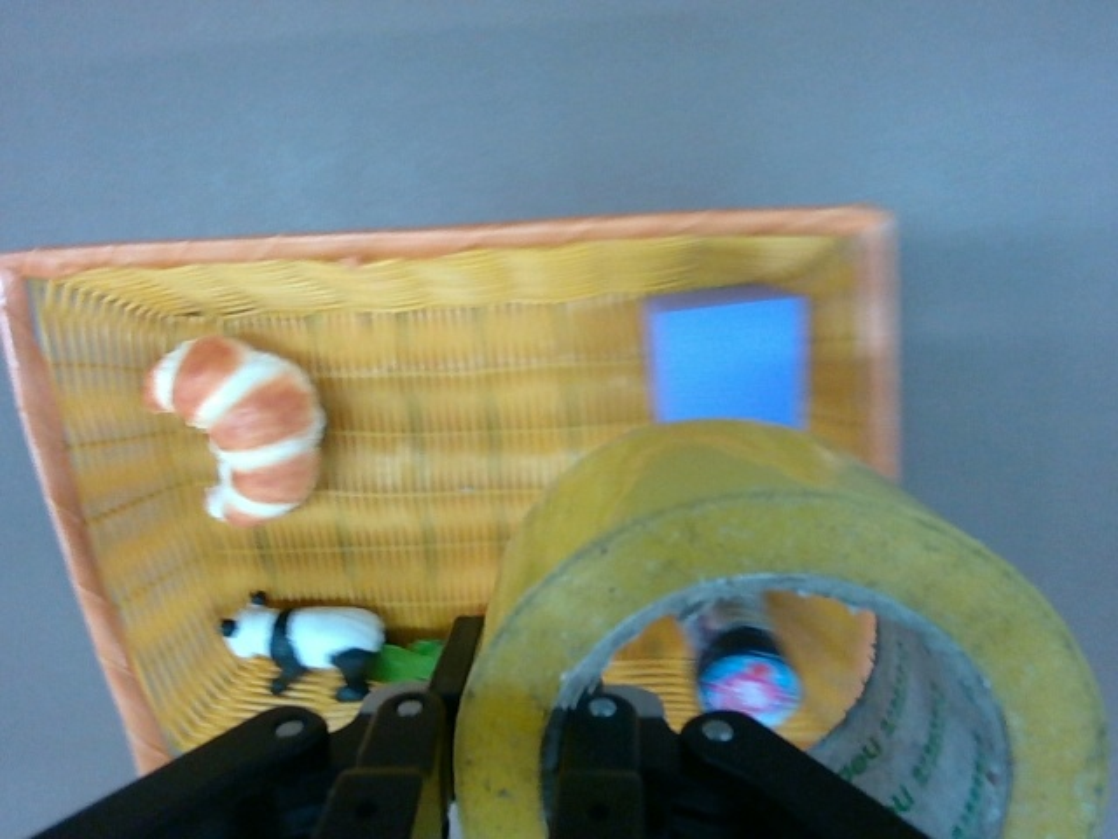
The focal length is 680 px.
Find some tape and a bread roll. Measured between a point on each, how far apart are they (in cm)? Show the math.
Tape: pixel (972, 733), depth ≈ 12.9 cm
Bread roll: pixel (234, 392), depth ≈ 32.2 cm
Difference in the image plane ≈ 24.7 cm
Depth difference = 32.2 - 12.9 = 19.3 cm
Total distance = sqrt(difference in the image plane^2 + depth difference^2) = sqrt(24.7^2 + 19.3^2) = 31.3 cm
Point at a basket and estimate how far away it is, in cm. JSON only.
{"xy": [476, 357], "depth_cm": 36.1}
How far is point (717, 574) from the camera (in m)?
0.109
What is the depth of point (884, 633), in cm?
16.7
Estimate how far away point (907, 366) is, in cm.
36.3
